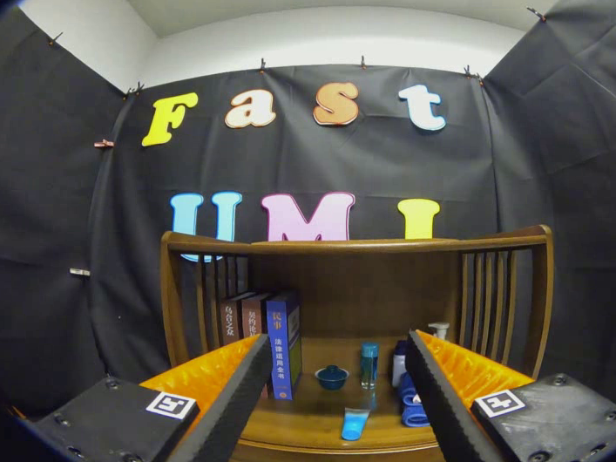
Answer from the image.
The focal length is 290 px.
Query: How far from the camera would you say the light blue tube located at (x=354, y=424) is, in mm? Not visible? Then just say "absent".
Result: 389
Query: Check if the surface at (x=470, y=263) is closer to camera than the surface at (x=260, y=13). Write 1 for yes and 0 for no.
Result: 1
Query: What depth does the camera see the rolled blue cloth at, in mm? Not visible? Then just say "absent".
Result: 366
